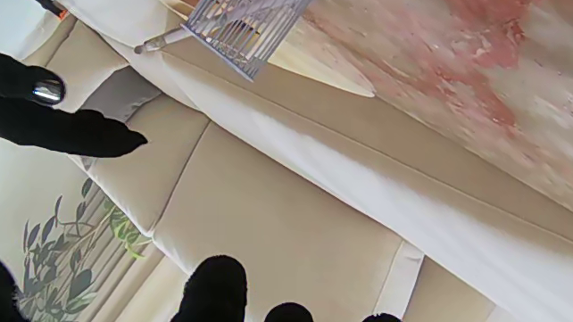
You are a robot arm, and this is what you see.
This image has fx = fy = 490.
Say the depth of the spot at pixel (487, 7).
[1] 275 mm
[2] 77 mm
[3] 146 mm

[1] 275 mm

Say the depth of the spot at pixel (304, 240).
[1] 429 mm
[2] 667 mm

[2] 667 mm

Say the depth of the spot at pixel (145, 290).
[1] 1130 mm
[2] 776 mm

[2] 776 mm

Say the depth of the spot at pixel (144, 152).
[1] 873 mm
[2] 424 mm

[1] 873 mm

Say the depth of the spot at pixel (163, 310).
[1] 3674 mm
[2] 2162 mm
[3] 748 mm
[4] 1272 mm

[3] 748 mm

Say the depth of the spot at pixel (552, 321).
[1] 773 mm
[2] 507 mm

[2] 507 mm

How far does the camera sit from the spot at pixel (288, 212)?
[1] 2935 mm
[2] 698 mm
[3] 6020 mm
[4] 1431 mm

[2] 698 mm

